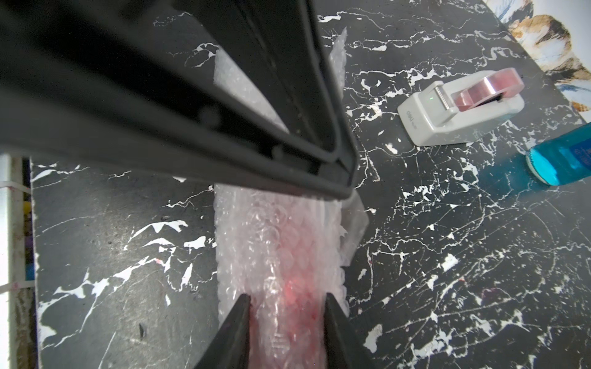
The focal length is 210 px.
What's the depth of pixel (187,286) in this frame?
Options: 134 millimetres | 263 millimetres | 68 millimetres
134 millimetres
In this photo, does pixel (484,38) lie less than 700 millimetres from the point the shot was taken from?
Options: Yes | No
Yes
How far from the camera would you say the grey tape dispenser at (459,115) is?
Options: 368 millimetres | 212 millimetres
212 millimetres
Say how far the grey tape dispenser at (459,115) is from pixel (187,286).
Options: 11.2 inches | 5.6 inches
11.2 inches
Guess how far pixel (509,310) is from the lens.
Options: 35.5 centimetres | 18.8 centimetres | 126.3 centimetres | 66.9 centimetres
18.8 centimetres
